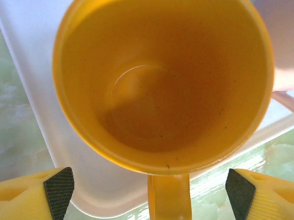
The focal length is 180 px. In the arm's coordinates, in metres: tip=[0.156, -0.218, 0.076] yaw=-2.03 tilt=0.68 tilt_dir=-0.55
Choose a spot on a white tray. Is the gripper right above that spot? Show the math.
White tray: pixel (97, 183)
Where the gripper would land: (149, 166)
Offset right in the picture ≈ -0.039 m
Offset up in the picture ≈ -0.024 m
Picture right, in the arm's axes = (cos(yaw), sin(yaw)) = (cos(-2.03), sin(-2.03)) = (-0.443, -0.896)
Picture up, in the arm's axes = (-sin(yaw), cos(yaw)) = (0.896, -0.443)
Move = offset right × picture right + offset up × picture up = -0.039 × (-0.443, -0.896) + (-0.024) × (0.896, -0.443) = (-0.004, 0.046) m
New position = tip + move = (0.156, -0.218) + (-0.004, 0.046) = (0.152, -0.172) m
Length of the move = √((-0.004)² + 0.046²) = 0.046 m
Lined up (within 0.02 m)? 0.046 ≥ 0.02, so no
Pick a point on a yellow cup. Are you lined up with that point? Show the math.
Yellow cup: pixel (163, 82)
Where the gripper would land: (149, 166)
Offset right in the picture ≈ 0.015 m
Offset up in the picture ≈ 0.061 m
Picture right, in the arm's axes = (cos(yaw), sin(yaw)) = (cos(-2.03), sin(-2.03)) = (-0.443, -0.896)
Picture up, in the arm's axes = (-sin(yaw), cos(yaw)) = (0.896, -0.443)
Move = offset right × picture right + offset up × picture up = 0.015 × (-0.443, -0.896) + 0.061 × (0.896, -0.443) = (0.048, -0.040) m
New position = tip + move = (0.156, -0.218) + (0.048, -0.040) = (0.204, -0.258) m
Length of the move = √(0.048² + (-0.040)²) = 0.062 m
Lined up (within 0.02 m)? 0.062 ≥ 0.02, so no
